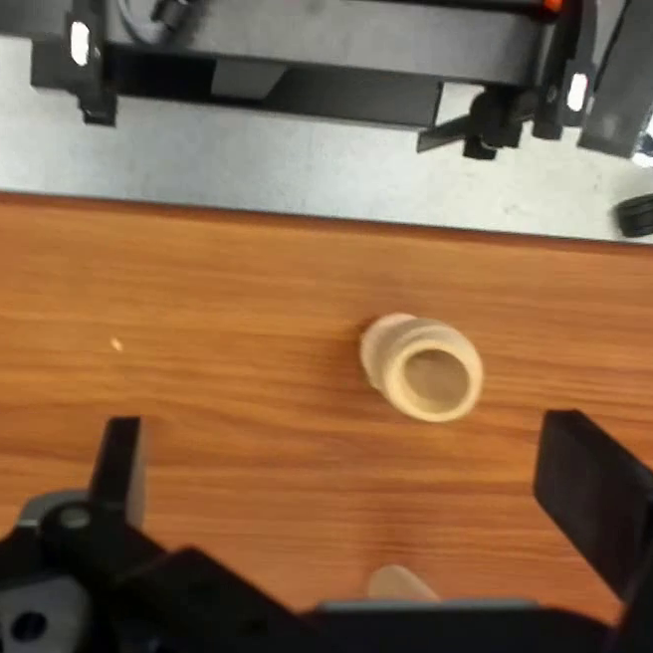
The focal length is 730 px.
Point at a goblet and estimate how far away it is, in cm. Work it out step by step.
Position in the image: (379, 342)
Edges: (410, 417), (430, 319)
Span in pixels = √((430 - 410)² + (417 - 319)²) = 100 px
True span ≈ 5.1 cm
Distance from the camera = focal length · true span / span in pixels = 730 · 5.1 / 100 = 37.2 cm
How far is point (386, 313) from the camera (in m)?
0.423
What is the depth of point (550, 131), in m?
0.422
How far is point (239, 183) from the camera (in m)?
1.165
